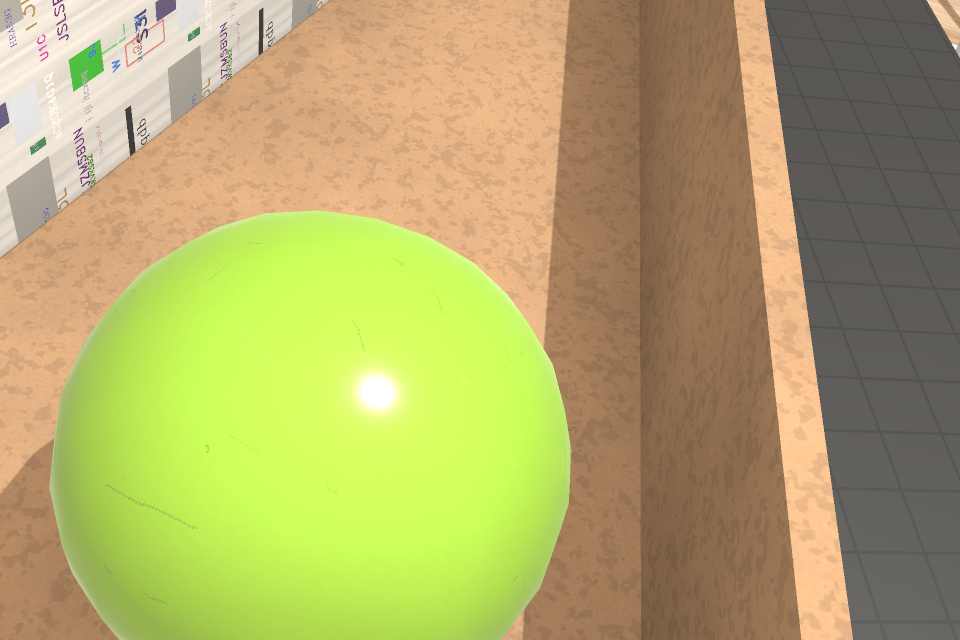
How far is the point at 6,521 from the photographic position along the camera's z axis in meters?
0.203

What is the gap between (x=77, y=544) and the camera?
15.1 centimetres

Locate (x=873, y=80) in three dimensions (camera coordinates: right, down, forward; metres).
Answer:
(0.126, -0.077, 0.350)

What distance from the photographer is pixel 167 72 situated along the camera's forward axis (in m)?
0.267

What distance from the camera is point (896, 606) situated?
22.5cm

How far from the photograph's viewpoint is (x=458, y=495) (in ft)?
0.468

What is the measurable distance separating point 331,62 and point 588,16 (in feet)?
0.285

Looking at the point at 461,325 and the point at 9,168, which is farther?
the point at 9,168

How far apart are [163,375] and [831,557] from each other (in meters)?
0.090

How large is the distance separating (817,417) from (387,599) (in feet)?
0.216

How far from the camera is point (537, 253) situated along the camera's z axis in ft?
0.889

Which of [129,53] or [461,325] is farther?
[129,53]

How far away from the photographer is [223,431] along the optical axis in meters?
0.137

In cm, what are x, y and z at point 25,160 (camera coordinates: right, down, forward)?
(-9.8, -3.4, 23.4)

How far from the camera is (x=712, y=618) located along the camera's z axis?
0.551 ft

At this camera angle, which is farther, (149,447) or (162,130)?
(162,130)

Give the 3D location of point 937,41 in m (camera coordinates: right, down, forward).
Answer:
(0.156, -0.095, 0.372)

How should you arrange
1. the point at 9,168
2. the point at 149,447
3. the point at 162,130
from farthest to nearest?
1. the point at 162,130
2. the point at 9,168
3. the point at 149,447

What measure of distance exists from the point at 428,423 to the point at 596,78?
204mm

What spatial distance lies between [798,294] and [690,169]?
7.2 centimetres

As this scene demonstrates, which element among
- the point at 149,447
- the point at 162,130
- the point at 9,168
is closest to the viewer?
the point at 149,447

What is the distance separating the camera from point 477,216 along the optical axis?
0.276 m

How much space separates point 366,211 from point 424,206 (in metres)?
0.015
